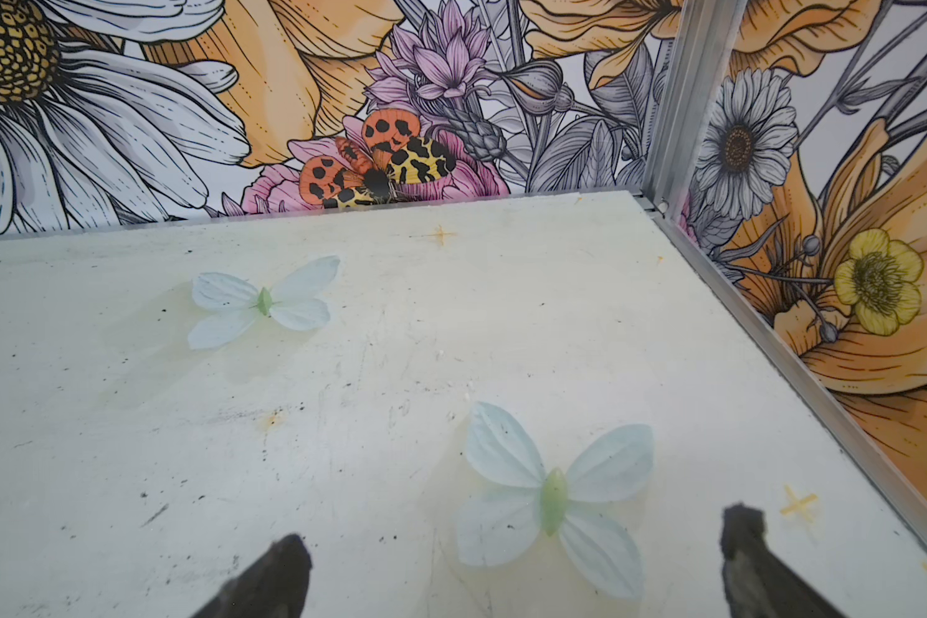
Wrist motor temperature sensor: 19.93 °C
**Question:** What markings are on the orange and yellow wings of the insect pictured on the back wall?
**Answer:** Black spots

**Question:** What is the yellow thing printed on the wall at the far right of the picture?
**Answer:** A yellow flower

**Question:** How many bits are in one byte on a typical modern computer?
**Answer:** Eight bits

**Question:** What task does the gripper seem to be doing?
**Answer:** It seems to be reaching toward a pale, butterfly-shaped object on the white surface, perhaps to pick it up.

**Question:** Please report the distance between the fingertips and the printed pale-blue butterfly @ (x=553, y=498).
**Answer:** Looks like 121 millimetres.

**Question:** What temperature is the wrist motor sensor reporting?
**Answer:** 19.93 °C

